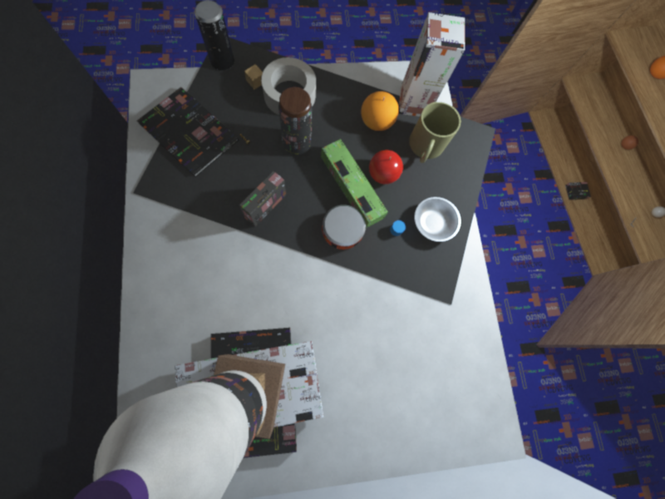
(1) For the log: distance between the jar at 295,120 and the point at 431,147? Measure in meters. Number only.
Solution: 0.273
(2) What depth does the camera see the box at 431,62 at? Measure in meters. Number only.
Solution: 0.678
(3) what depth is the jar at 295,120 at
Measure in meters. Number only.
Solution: 0.661
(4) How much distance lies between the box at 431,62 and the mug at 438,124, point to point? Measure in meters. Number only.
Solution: 0.153
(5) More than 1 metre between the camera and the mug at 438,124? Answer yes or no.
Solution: No
